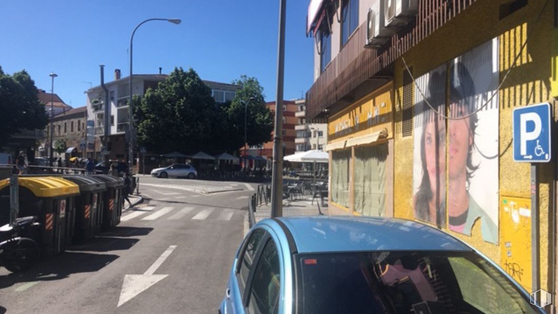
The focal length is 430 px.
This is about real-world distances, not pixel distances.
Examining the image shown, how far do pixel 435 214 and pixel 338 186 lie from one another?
8435 mm

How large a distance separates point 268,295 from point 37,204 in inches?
269

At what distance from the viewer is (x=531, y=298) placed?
98.1 inches

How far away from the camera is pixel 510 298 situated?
2.46m

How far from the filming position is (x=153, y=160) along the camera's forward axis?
162ft

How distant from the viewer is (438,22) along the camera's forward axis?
589 cm

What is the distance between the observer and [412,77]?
8197 mm

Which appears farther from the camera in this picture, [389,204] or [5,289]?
[389,204]

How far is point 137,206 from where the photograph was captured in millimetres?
18512

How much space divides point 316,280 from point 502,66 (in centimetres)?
450

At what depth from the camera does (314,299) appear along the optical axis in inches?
84.9

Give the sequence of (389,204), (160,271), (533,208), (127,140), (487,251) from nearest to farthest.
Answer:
(533,208)
(487,251)
(160,271)
(389,204)
(127,140)

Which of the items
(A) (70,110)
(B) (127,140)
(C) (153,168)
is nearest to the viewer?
(B) (127,140)

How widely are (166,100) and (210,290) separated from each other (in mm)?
39318

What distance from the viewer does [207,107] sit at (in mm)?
45214

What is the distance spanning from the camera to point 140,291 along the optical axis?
612 centimetres

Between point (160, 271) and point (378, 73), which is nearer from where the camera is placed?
point (160, 271)

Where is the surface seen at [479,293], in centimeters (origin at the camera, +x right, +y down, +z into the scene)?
(122, 82, 262)

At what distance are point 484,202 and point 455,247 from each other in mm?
3542

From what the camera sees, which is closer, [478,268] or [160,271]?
[478,268]

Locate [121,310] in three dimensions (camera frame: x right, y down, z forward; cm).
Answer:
(-193, 188, 530)

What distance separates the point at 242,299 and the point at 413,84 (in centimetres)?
653

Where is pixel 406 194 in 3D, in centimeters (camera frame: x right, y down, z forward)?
(251, 73, 846)
